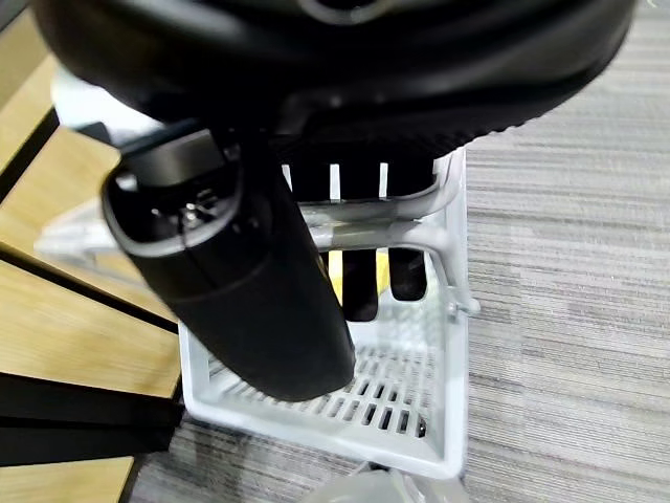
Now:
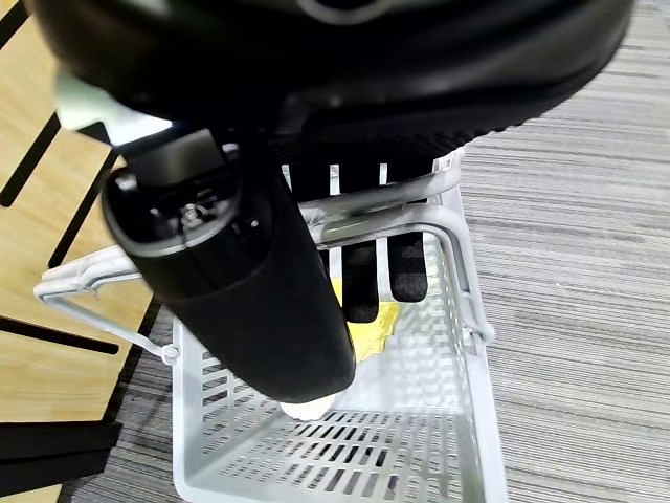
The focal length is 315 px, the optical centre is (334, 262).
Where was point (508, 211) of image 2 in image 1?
[580, 203]
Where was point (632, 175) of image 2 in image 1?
out of view
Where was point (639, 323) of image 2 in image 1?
out of view
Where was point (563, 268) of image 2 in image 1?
[648, 260]
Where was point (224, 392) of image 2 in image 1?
hidden
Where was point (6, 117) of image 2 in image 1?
hidden
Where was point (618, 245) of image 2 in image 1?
out of view
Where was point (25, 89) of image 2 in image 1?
hidden
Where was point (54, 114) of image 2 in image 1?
hidden
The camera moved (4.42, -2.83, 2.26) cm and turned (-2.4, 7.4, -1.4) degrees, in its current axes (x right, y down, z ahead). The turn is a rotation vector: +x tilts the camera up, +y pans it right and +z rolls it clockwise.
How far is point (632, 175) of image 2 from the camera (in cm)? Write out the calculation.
Match in image 1: out of view, so can't triangulate
Depth by eye: about 65.9 cm
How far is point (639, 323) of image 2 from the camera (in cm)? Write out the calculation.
Match in image 1: out of view, so can't triangulate
Depth by eye: about 54.2 cm
